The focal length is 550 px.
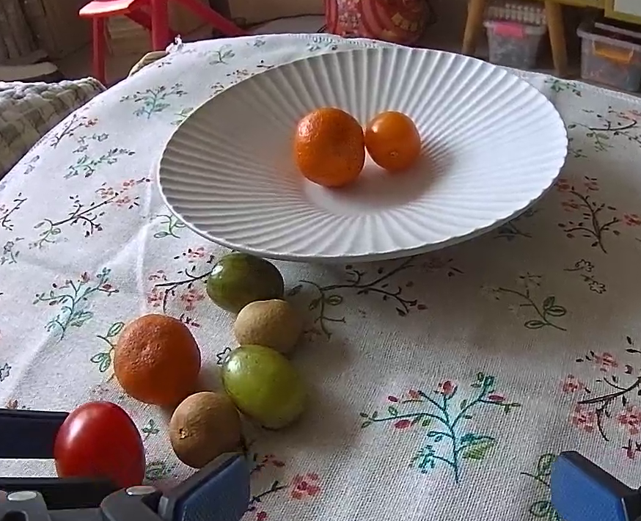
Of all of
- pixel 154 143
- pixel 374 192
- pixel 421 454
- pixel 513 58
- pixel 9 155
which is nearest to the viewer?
pixel 421 454

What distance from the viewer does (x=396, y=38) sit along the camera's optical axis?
121.8 centimetres

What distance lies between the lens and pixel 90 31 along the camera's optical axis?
177.3 cm

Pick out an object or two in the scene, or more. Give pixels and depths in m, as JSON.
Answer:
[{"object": "plate", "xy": [477, 113], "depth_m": 0.295}]

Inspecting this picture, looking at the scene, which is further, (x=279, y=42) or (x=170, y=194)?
(x=279, y=42)

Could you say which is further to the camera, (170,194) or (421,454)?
(170,194)

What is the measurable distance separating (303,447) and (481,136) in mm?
189

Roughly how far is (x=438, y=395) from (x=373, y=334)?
0.038m

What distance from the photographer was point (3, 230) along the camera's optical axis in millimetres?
325

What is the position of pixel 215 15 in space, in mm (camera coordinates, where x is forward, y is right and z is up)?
(1323, -291, 646)

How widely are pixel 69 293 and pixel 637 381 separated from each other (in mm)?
275

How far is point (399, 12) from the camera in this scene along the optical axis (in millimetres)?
1180

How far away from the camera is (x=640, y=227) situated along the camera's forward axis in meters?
0.249

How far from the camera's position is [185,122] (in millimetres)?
302

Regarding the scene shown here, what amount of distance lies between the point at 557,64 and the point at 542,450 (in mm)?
1119

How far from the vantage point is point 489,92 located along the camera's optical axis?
29.8cm

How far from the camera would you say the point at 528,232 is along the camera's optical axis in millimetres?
254

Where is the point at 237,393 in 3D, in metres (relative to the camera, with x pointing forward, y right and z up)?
(0.190, -0.030, -0.047)
